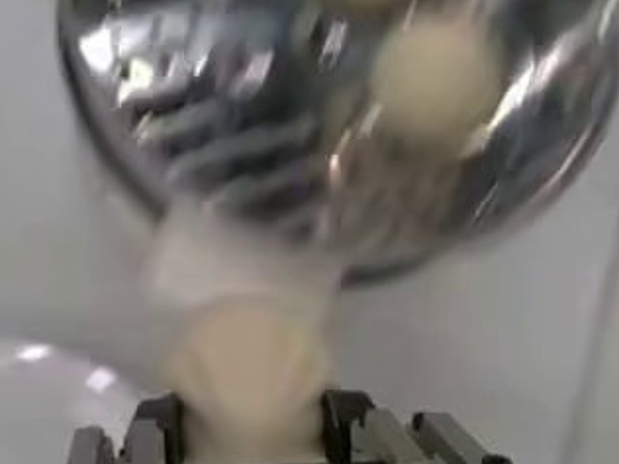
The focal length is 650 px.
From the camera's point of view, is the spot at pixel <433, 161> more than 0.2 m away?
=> yes
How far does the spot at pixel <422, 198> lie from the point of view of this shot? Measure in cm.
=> 39.0 cm or so.
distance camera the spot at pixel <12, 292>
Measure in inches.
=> It's about 17.4 in away.
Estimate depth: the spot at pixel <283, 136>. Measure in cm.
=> The spot at pixel <283, 136> sits about 37.2 cm away.
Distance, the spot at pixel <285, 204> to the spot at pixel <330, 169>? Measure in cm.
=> The distance is about 3.5 cm.
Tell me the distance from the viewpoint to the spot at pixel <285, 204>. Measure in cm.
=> 36.4 cm.
